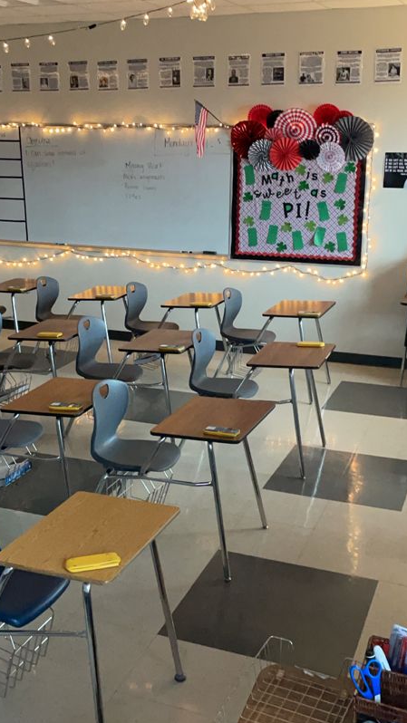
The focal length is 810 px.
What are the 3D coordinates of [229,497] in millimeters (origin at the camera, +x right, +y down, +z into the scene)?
(170, 894, 5357)

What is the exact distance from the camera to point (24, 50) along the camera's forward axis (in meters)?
9.11

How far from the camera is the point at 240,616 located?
4083 mm

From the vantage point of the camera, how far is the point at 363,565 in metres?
4.56

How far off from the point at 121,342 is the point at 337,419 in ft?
11.4

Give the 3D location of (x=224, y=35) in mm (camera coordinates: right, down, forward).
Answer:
(215, -3356, 8227)

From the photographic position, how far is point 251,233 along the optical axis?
8592 mm

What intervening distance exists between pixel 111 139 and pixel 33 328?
10.6ft

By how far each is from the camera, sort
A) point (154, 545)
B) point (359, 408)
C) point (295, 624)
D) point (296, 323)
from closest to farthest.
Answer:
1. point (154, 545)
2. point (295, 624)
3. point (359, 408)
4. point (296, 323)

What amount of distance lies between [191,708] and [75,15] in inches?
269

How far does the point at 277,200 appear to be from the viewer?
8390 millimetres

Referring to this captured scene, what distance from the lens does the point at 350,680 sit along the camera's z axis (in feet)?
7.77

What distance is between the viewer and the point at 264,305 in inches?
345

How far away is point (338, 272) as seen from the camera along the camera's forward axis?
27.3 ft

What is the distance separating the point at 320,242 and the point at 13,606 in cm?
592

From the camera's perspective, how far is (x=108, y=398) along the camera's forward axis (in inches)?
183

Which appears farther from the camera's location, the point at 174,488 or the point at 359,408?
the point at 359,408

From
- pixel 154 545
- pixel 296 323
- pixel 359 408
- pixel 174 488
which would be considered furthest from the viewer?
pixel 296 323

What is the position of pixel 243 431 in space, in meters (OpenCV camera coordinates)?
(0.20, 0.36, 4.21)

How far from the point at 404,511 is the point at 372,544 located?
536 mm

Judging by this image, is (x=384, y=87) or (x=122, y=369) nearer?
(x=122, y=369)

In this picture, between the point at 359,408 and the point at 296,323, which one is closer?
the point at 359,408

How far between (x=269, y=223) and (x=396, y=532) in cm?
434
